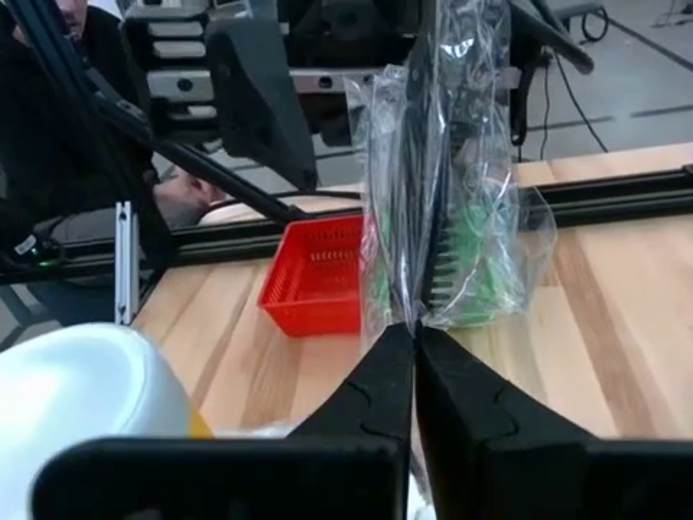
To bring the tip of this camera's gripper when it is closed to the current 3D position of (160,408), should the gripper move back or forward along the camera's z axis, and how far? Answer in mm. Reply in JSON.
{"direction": "forward", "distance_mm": 73}

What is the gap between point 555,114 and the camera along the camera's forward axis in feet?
9.45

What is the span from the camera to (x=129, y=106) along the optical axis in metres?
0.54

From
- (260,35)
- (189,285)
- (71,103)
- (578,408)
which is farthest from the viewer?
(189,285)

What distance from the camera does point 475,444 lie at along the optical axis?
0.198 ft

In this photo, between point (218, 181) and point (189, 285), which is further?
point (189, 285)

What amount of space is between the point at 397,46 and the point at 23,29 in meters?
0.47

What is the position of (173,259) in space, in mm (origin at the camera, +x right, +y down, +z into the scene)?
(-237, -1, 660)

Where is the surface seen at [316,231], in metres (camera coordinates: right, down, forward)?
(-0.035, -0.034, 0.579)

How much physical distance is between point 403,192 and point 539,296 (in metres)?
0.40

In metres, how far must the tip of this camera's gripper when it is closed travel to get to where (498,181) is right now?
0.05

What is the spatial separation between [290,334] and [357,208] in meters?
0.23

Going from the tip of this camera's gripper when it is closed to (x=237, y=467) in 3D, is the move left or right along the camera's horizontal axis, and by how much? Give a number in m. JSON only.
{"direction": "left", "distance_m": 0.024}

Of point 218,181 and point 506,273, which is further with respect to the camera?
point 218,181

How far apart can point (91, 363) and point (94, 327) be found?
2.3 cm

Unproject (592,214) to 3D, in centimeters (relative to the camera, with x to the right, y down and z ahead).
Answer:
(29.3, -5.4, 54.1)

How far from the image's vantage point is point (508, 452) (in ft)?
0.17

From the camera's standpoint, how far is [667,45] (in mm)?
3483

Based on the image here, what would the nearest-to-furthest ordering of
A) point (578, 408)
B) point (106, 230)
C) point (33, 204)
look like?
point (578, 408)
point (106, 230)
point (33, 204)

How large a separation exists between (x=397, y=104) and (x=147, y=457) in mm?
110

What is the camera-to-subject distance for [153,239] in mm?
638

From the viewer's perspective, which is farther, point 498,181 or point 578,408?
point 578,408

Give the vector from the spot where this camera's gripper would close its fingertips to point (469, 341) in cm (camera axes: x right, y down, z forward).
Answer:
(10.2, 5.8, 33.2)

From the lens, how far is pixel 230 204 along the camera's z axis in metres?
0.76

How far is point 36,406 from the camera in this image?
0.598ft

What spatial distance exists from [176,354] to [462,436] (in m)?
0.50

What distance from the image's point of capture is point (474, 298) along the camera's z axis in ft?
0.39
